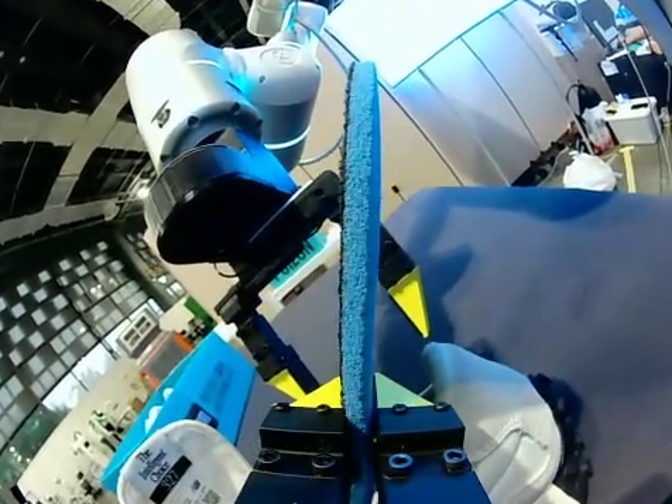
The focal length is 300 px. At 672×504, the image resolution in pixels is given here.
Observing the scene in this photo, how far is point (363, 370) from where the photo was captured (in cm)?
7.4

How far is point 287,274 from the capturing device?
1737 mm

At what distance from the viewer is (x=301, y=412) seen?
8.0 cm

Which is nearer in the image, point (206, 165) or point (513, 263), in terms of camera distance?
point (206, 165)

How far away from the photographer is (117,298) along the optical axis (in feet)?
20.027

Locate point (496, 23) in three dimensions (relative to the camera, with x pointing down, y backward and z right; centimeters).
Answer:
(-188.0, -161.5, 122.8)

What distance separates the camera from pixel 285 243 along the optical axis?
0.193 m

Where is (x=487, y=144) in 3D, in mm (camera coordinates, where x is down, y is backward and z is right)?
(-824, -1939, 1125)

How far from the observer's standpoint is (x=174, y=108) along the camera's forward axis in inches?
7.26

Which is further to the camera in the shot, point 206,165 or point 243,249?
point 243,249

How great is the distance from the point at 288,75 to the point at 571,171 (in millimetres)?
1712

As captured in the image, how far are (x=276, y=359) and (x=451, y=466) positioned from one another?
150 millimetres

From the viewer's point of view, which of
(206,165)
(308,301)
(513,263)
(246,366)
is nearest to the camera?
(206,165)

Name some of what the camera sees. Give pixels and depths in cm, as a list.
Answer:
- insole [362,240]: 6.9 cm

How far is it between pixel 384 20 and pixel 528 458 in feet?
6.468

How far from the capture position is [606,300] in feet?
0.517

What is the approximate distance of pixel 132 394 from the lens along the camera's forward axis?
4.866 metres

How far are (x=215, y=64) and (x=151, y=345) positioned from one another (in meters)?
3.538
